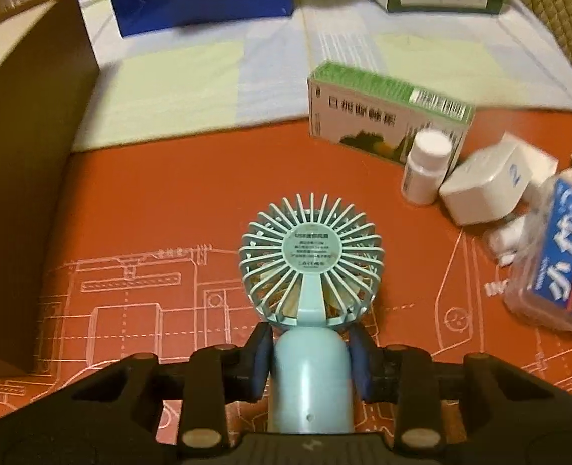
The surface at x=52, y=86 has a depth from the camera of ten inches.
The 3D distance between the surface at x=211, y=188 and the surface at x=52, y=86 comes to seven inches.
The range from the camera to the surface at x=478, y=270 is eight inches.
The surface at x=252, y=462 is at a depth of two inches.
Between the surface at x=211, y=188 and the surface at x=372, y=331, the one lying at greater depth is the surface at x=211, y=188.
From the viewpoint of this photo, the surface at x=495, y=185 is eight inches away.
